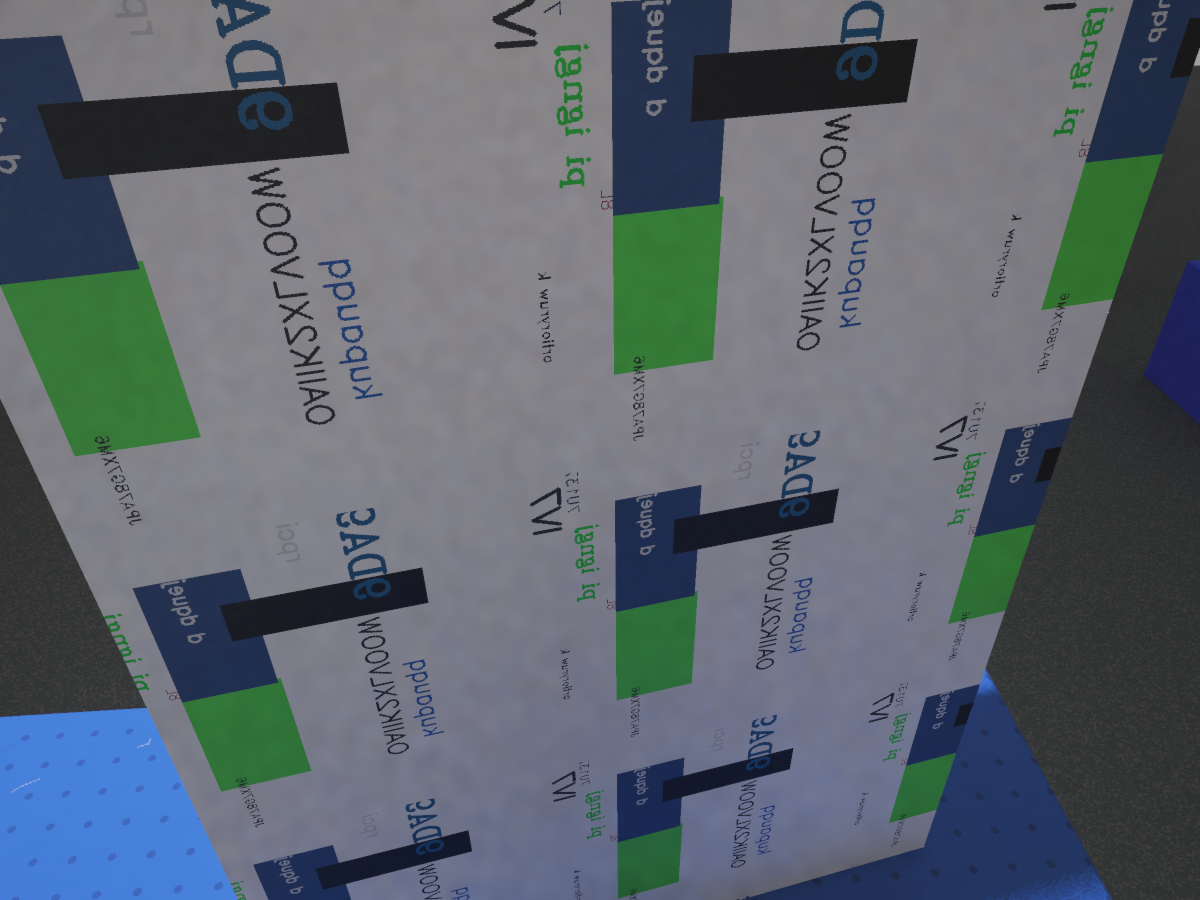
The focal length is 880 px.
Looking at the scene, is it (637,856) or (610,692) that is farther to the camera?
(637,856)

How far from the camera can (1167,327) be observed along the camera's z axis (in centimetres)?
185.8

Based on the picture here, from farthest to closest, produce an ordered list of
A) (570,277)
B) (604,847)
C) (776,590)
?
(604,847)
(776,590)
(570,277)

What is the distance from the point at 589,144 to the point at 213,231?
5.7 cm

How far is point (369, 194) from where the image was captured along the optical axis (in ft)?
0.432

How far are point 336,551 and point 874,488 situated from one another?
0.114 metres

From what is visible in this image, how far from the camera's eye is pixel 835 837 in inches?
10.96

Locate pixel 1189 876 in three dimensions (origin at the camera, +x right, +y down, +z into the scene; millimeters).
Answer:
(681, 493, 1022)

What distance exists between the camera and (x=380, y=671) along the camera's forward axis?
0.611 feet

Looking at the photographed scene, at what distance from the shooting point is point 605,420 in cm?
16.6

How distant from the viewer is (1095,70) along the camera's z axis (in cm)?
15.2

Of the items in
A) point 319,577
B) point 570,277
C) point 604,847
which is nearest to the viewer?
point 570,277

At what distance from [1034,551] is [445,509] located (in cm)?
152.5

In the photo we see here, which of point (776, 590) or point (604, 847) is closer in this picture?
point (776, 590)

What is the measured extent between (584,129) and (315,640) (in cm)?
11.1

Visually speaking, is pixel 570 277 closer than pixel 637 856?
Yes

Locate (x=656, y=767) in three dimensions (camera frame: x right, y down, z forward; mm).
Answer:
(15, 83, 232)

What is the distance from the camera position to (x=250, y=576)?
0.538 ft

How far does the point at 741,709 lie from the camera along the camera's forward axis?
0.228 meters

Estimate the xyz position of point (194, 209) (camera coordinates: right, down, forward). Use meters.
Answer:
(-0.058, -0.034, 0.126)

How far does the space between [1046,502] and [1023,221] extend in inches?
63.01

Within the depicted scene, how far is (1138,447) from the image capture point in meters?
1.723

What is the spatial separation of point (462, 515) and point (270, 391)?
43mm
